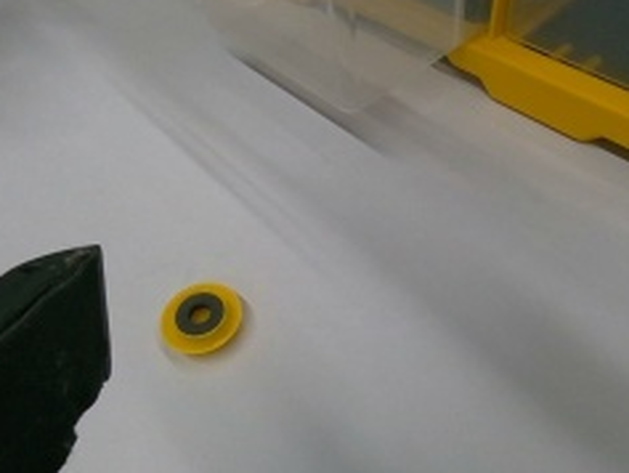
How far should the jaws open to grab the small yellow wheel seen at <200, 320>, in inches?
around 1.1 in
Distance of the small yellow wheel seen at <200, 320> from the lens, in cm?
around 21.0 cm
